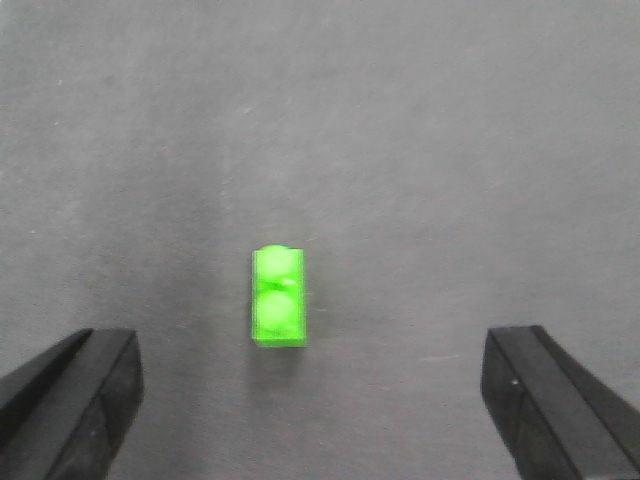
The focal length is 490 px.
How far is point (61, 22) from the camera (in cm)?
49.1
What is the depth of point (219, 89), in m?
0.451
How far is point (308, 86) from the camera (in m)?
0.449
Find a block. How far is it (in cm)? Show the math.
Position in the image: (280, 298)
Opposite edges: (279, 244), (279, 346)
Size in the image = 346 - 244 = 102 px
Physical size ~ 7.0 cm
Distance = focal length * physical size / size in the image = 490 * 7.0 / 102 = 33.6 cm
